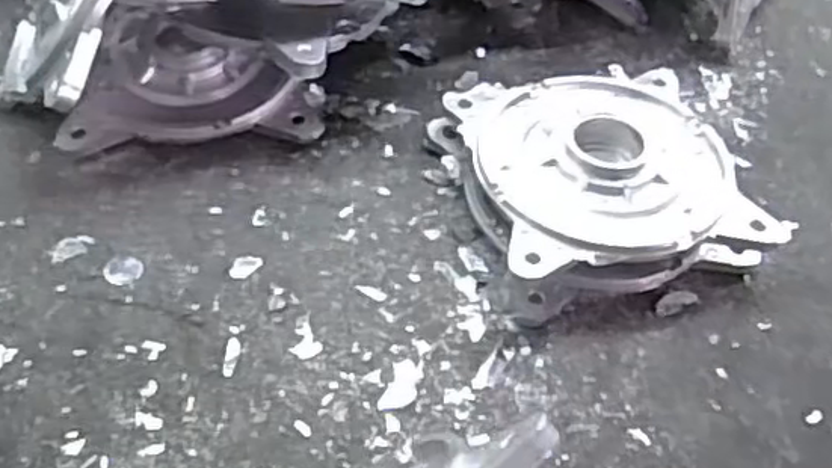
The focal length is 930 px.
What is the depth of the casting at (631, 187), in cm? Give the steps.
Edge pixels: (429, 125), (791, 238)
True size: about 21.3 cm
Size in the image = sqrt((791 - 429)^2 + (238 - 125)^2) = 379 px
Distance from the camera = focal length * true size / size in the image = 930 * 21.3 / 379 = 52.3 cm
